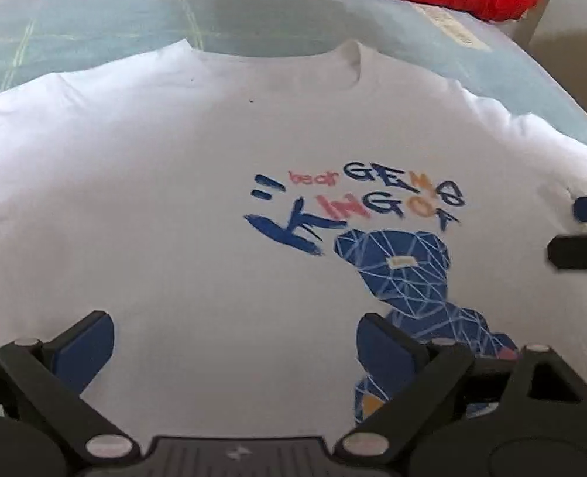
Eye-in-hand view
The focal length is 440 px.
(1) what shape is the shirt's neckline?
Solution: a shallow rounded curve
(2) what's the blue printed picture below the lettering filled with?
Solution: it's broken up by thin pale lines into angular, mosaic-like patches.
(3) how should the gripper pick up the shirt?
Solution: pinch a fold of fabric gently
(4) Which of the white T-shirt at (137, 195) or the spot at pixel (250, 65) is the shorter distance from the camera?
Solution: The white T-shirt at (137, 195).
